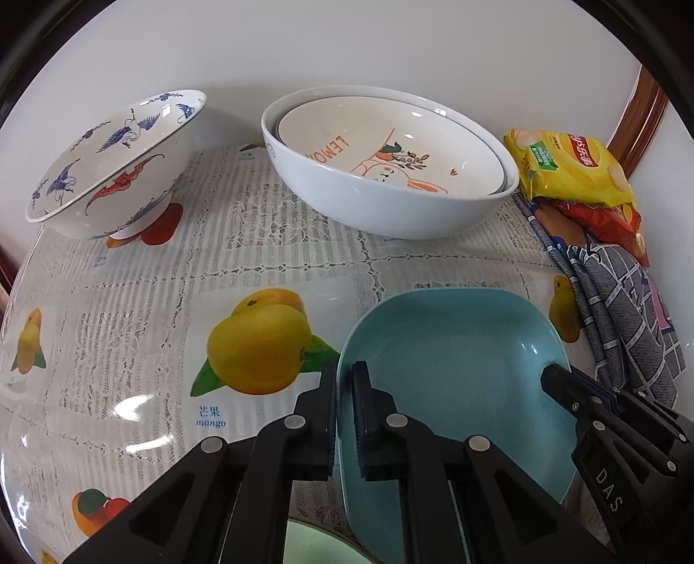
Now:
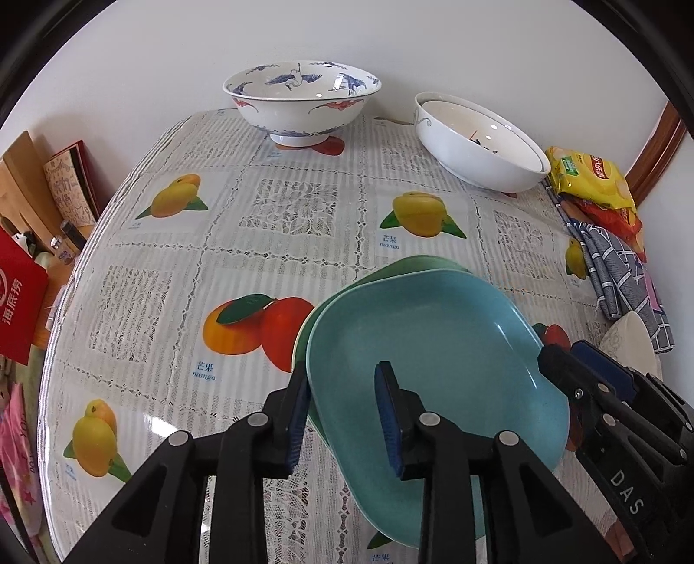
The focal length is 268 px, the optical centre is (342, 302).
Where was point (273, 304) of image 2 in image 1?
[109, 505]
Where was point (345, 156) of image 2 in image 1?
[175, 241]
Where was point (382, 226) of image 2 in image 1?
[199, 388]
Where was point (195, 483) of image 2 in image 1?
on the gripper
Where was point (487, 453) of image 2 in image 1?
on the gripper
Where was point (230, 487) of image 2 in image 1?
on the gripper
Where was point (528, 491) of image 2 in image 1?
on the gripper
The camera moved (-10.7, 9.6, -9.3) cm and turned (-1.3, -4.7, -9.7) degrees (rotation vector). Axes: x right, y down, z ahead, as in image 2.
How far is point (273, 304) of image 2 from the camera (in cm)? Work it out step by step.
In image 1: (109, 505)
Lens distortion: too large to triangulate
Depth ≈ 18.2 cm
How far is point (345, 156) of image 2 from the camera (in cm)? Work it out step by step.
In image 1: (175, 241)
Lens distortion: too large to triangulate
Depth ≈ 27.2 cm
